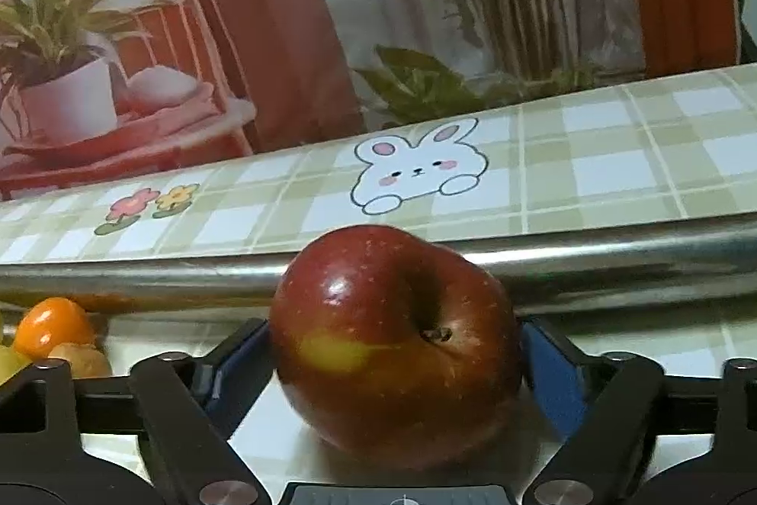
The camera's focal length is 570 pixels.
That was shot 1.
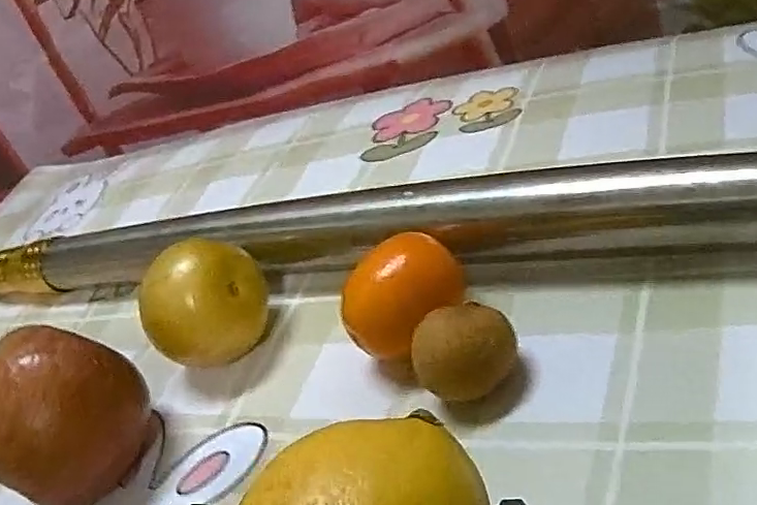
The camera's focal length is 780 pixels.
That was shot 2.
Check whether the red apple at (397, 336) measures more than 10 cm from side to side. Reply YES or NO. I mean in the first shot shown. NO
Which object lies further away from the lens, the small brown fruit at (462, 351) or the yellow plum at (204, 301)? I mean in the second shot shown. The yellow plum
